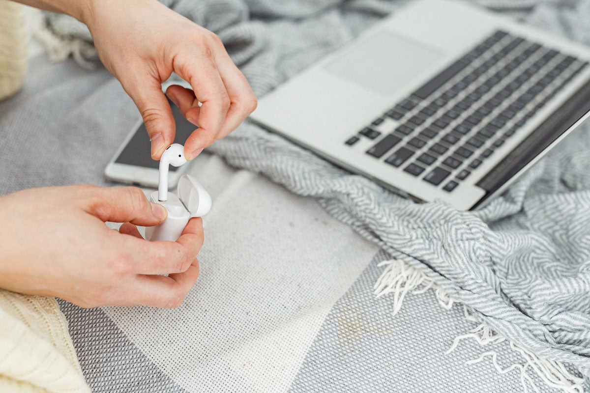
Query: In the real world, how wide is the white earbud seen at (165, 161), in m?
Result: 0.014 m
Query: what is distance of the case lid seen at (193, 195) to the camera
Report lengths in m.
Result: 0.595 m
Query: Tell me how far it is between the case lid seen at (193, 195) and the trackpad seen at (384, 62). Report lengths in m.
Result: 0.300 m
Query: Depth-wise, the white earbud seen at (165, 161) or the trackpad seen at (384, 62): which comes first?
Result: the white earbud
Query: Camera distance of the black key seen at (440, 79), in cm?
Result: 79.0 cm
